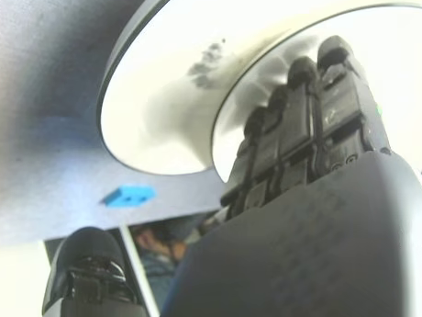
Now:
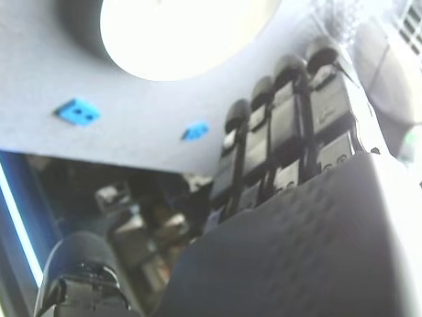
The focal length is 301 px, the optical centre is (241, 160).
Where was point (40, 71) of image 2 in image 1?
[67, 179]
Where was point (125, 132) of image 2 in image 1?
[190, 193]
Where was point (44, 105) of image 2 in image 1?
[86, 200]
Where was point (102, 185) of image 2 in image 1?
hidden
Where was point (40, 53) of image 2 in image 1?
[59, 166]
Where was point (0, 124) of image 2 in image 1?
[42, 225]
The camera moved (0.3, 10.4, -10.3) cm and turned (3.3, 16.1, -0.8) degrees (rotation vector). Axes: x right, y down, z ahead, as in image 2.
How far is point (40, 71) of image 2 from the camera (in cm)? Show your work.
In image 1: (67, 179)
Lens distortion: small
Corrected for the turn = (67, 179) rotated by (-3.3, -16.1, 0.8) degrees = (-74, 200)
Parallax in y = 200 - 71 = 129 px
Pixels from centre = 200 - 160 = 40 px
Depth = (focal length * move down - pixels from centre * move ahead) / parallax = (301 * 10.4 - 40 * (-10.3)) / 129 = (3130.4 - (-412)) / 129 = 3542.4 / 129 = 27.5 cm
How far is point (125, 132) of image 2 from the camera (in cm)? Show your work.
In image 1: (190, 193)
Lens distortion: small
Corrected for the turn = (190, 193) rotated by (-3.3, -16.1, 0.8) degrees = (94, 213)
Parallax in y = 213 - 132 = 81 px
Pixels from centre = 213 - 160 = 53 px
Depth = (focal length * move down - pixels from centre * move ahead) / parallax = (301 * 10.4 - 53 * (-10.3)) / 81 = (3130.4 - (-545.9)) / 81 = 3676.3 / 81 = 45.4 cm
